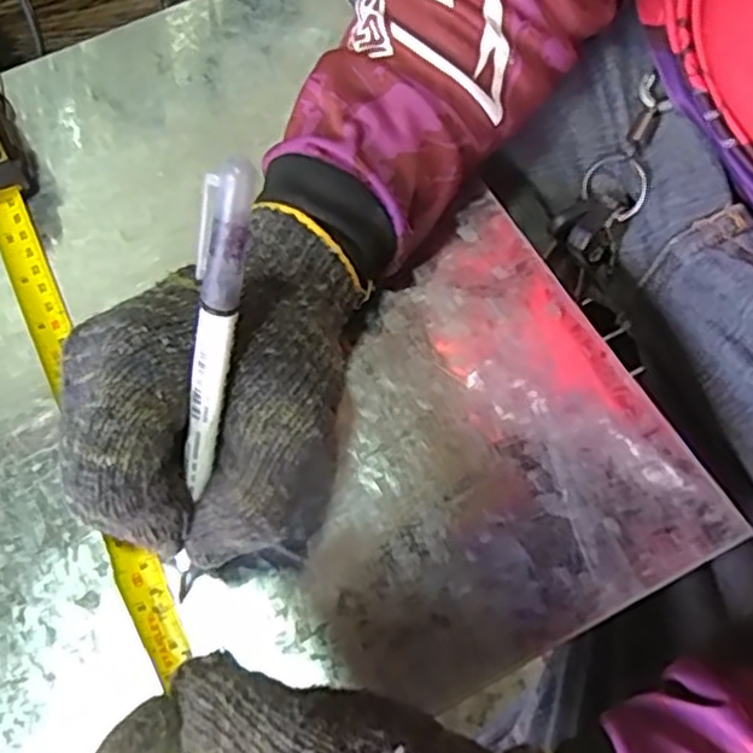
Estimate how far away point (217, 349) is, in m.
0.25
